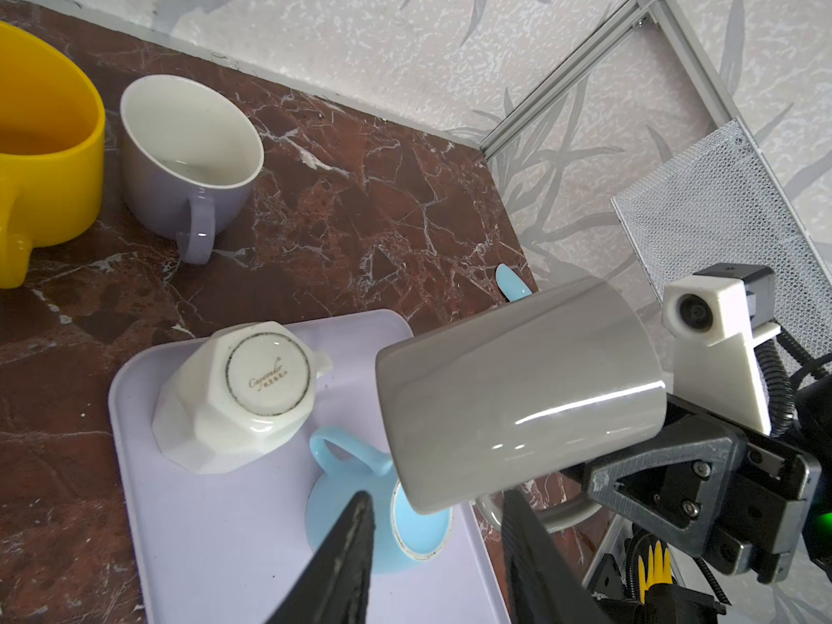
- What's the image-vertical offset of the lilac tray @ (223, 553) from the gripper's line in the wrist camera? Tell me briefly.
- Go 0.16 m down.
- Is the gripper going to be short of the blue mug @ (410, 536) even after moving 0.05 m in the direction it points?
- yes
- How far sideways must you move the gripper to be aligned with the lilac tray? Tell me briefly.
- From here, 0.15 m to the left.
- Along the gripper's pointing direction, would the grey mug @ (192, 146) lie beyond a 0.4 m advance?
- no
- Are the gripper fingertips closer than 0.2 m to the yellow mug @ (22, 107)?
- no
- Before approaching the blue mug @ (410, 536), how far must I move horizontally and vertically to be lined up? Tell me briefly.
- Adjust 0.02 m to the left and 0.14 m down.
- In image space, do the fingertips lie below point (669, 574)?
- No.
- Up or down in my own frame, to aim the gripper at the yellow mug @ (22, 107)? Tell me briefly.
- Move up.
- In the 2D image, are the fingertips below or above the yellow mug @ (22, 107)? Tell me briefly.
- In the 2D image, the fingertips are below the yellow mug @ (22, 107).
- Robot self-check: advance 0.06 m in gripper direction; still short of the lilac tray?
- yes
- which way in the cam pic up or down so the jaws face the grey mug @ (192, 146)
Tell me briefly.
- Go up.
